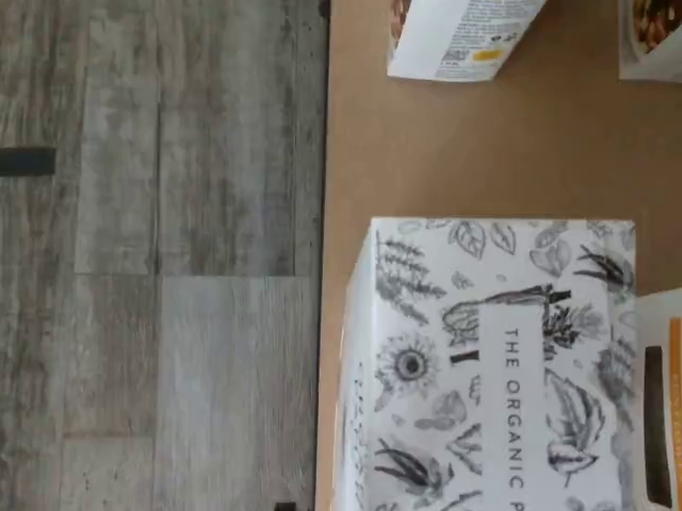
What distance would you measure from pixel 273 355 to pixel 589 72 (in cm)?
24.6

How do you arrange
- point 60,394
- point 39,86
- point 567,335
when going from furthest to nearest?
point 39,86 > point 60,394 > point 567,335

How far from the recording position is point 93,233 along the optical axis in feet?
1.321

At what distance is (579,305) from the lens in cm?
14.9

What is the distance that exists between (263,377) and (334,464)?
109 mm

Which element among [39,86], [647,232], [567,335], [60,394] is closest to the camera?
[567,335]

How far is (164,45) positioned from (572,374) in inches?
14.45

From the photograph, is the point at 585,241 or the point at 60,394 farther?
the point at 60,394

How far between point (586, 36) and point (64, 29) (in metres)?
0.324

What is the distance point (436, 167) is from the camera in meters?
0.345

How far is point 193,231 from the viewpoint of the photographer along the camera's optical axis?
0.407 m

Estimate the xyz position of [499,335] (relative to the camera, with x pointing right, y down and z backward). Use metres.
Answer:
(0.034, 0.016, -0.147)

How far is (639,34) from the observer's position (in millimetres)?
333

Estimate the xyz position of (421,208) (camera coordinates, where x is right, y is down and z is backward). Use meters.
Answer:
(0.038, -0.032, -0.342)

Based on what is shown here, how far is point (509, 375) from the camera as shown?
145 millimetres

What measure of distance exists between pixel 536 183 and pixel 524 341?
0.218 m

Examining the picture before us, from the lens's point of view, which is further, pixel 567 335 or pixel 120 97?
pixel 120 97

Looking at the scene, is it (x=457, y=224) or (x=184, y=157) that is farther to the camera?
(x=184, y=157)

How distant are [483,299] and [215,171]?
0.297 metres

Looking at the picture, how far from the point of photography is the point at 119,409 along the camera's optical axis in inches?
15.35

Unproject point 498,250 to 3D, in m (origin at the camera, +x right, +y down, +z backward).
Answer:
(0.035, -0.004, -0.151)

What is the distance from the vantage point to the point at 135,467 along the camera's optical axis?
0.386 metres

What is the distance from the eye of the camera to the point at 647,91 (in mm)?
357
